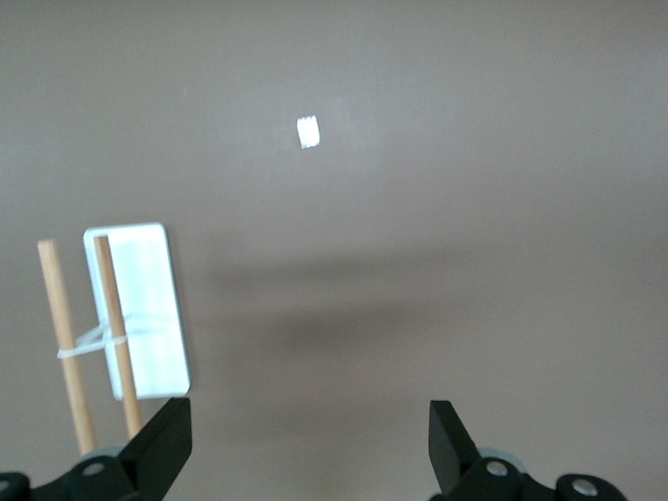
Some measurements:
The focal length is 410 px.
Could you estimate how far point (486, 312) is from the camera?
556 mm
Find the tray and give the pixel.
(146, 309)
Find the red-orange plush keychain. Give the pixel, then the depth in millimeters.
No red-orange plush keychain visible
